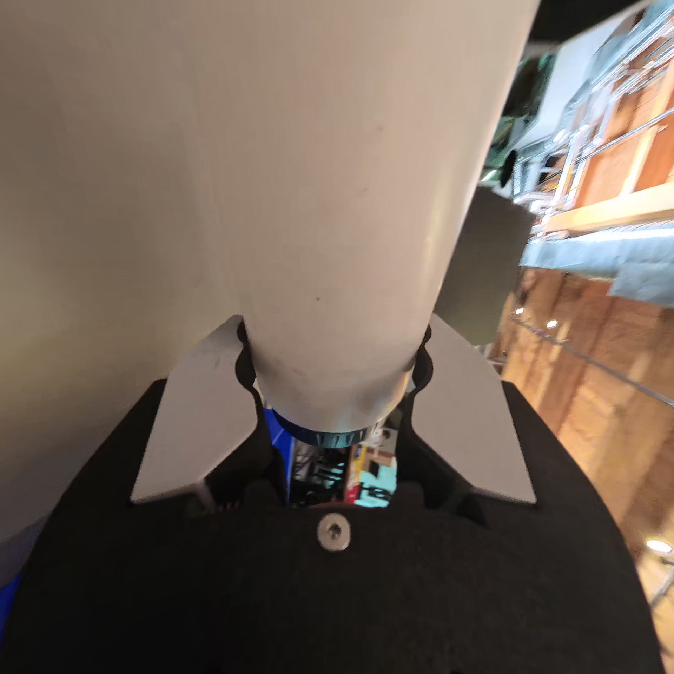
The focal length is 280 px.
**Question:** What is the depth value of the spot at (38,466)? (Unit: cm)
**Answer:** approximately 18.8 cm

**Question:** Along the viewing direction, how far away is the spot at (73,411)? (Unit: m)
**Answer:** approximately 0.204 m

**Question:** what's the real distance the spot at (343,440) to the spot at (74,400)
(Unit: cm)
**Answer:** approximately 21.0 cm

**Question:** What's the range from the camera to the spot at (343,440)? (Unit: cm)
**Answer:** approximately 11.8 cm

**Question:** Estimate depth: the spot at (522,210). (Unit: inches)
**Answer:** approximately 21.6 in

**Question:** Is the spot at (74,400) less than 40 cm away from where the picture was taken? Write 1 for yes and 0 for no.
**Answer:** 1

